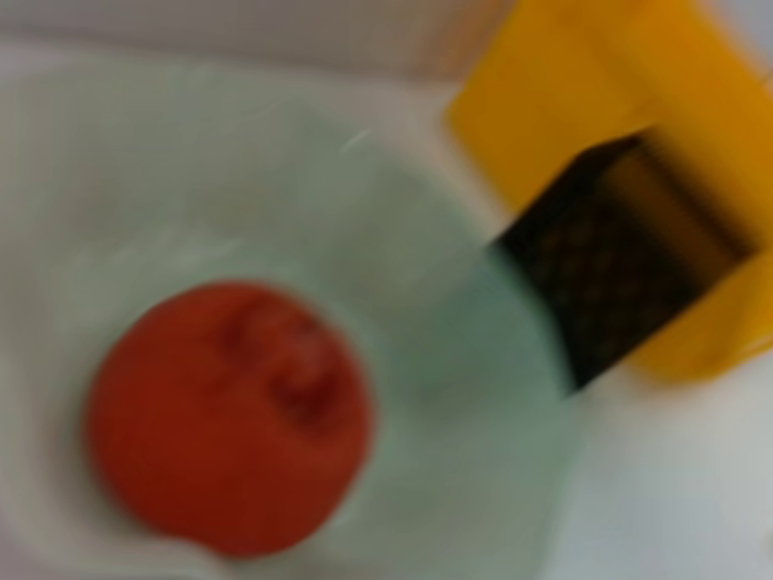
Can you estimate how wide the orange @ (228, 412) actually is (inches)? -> Something like 3.2 in.
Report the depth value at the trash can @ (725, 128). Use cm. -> Roughly 51.9 cm from the viewpoint.
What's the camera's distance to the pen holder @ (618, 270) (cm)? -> The depth is 35.5 cm.
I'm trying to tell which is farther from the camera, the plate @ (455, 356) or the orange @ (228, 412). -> The plate is farther.
